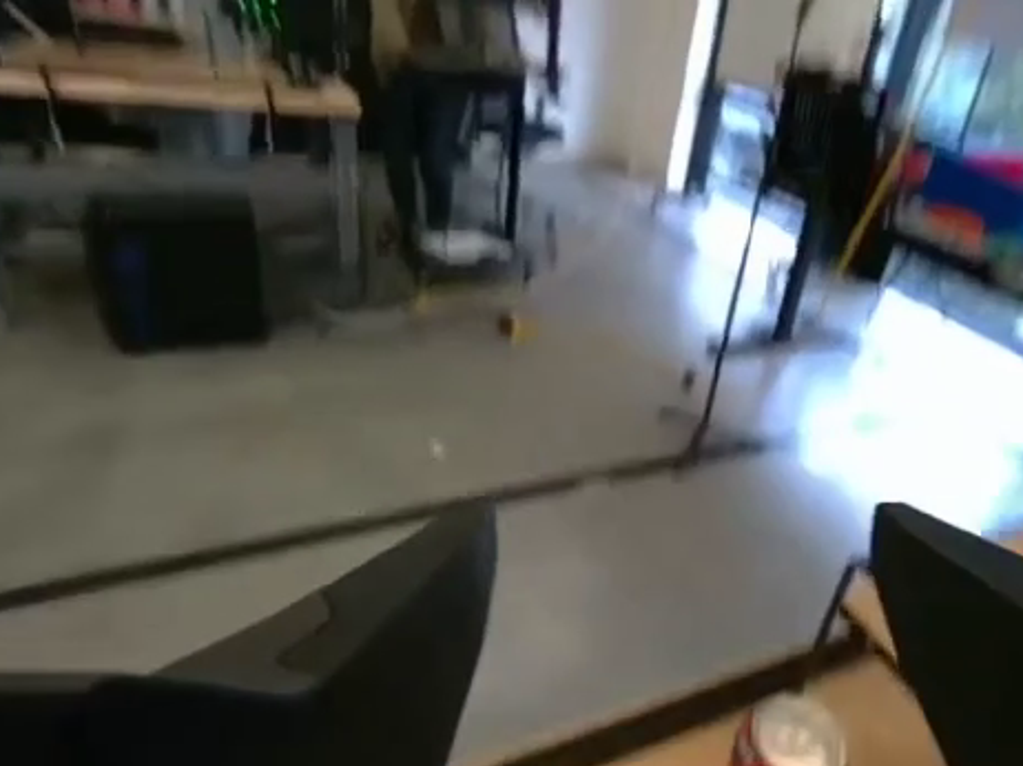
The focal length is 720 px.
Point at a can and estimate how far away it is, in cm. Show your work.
Location: (789, 749)
Opposite edges: (734, 746), (844, 746)
Size in the image = 844 - 734 = 110 px
Physical size ≈ 6.1 cm
Distance = focal length · physical size / size in the image = 720 · 6.1 / 110 = 39.9 cm
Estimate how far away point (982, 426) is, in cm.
294.0
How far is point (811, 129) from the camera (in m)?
2.394
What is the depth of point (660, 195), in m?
4.656
